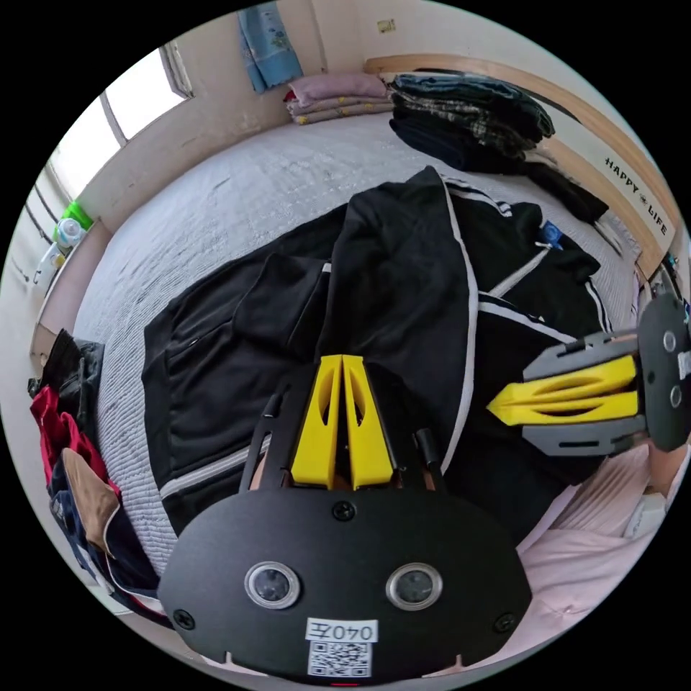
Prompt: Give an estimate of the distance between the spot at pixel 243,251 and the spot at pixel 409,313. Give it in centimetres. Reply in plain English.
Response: A string stretched from the spot at pixel 243,251 to the spot at pixel 409,313 would measure 30.8 cm.

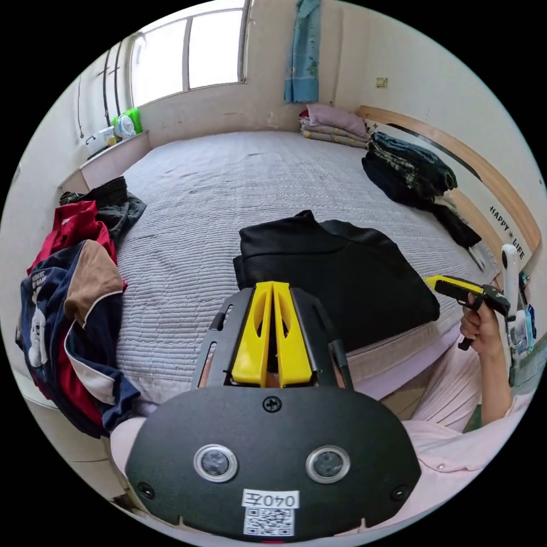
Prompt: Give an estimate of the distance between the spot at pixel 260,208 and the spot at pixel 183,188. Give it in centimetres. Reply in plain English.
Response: A string stretched from the spot at pixel 260,208 to the spot at pixel 183,188 would measure 38.2 cm.

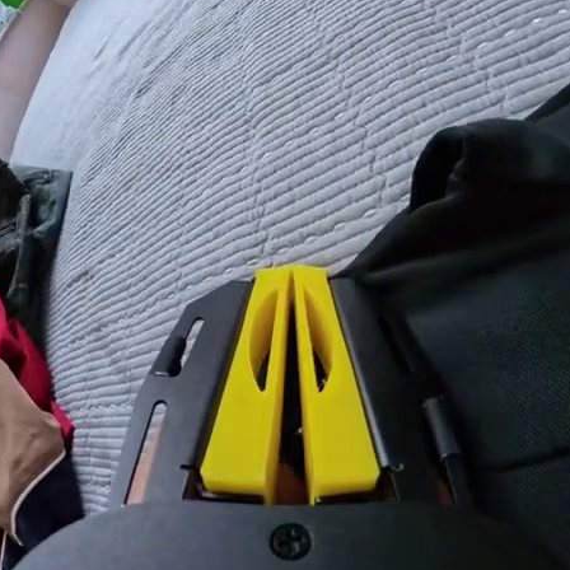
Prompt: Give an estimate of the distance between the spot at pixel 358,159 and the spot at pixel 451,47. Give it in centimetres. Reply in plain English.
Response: A string stretched from the spot at pixel 358,159 to the spot at pixel 451,47 would measure 9.8 cm.

